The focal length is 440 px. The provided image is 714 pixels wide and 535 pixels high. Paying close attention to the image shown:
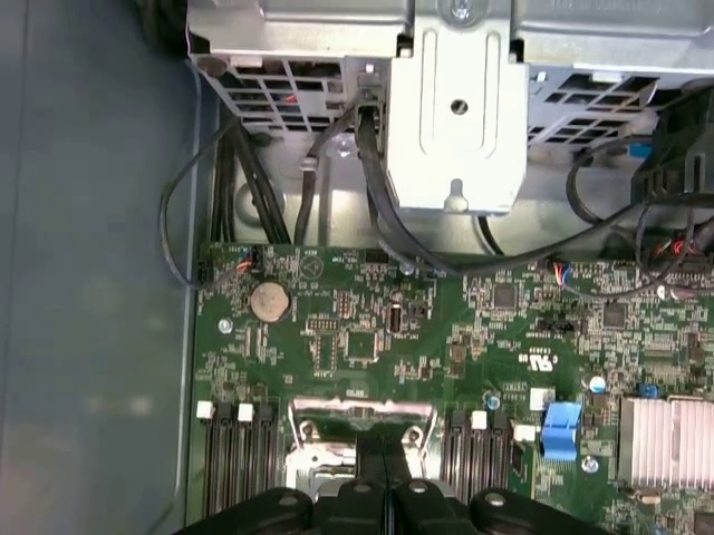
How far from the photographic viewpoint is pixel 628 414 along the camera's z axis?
223 mm

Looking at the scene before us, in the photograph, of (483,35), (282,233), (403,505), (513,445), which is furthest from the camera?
(282,233)

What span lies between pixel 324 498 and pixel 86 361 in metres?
0.095

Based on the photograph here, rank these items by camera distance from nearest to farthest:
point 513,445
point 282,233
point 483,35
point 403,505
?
point 403,505
point 483,35
point 513,445
point 282,233

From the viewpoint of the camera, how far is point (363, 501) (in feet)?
0.322

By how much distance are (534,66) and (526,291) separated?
0.381 ft

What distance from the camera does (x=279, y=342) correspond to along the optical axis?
23.4 cm

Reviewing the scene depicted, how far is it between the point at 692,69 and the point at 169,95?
20.5 centimetres

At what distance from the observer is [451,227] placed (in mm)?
247

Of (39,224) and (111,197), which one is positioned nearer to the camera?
(39,224)

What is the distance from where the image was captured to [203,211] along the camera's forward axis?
24.0cm

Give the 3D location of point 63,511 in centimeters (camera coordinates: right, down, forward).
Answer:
(-9.1, 7.5, 13.7)

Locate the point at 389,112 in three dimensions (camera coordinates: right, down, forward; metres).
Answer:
(0.012, -0.055, 0.153)

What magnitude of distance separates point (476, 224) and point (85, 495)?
0.213 m

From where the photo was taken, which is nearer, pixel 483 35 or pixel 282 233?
pixel 483 35

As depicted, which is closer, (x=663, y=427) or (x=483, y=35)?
(x=483, y=35)

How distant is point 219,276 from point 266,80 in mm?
104

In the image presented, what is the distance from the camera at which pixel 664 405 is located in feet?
0.730

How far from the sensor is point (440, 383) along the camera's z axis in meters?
0.232

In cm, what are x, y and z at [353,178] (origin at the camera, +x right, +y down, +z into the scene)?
(-0.1, -5.2, 24.9)

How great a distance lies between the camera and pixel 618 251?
24.4cm

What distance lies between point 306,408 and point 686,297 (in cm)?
20.8

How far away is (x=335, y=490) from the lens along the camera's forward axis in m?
0.106
